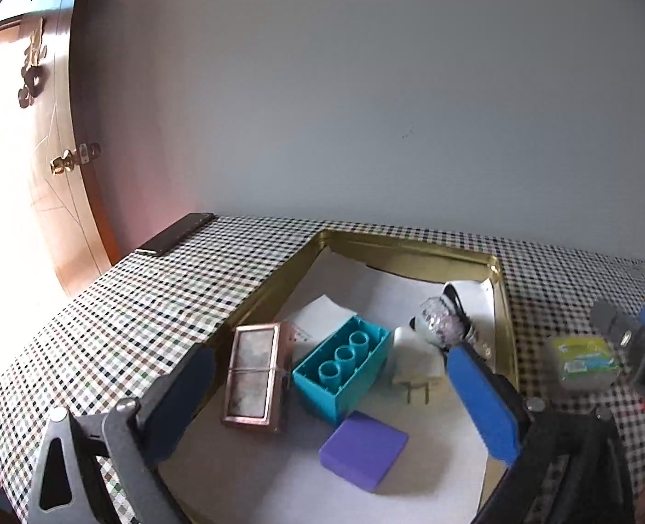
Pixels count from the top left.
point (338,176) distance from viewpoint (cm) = 44.2
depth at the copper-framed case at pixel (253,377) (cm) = 16.0
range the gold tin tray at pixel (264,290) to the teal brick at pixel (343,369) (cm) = 10.2
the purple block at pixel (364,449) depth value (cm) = 12.6
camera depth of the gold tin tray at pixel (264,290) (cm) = 23.1
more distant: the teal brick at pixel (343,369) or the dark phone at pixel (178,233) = dark phone
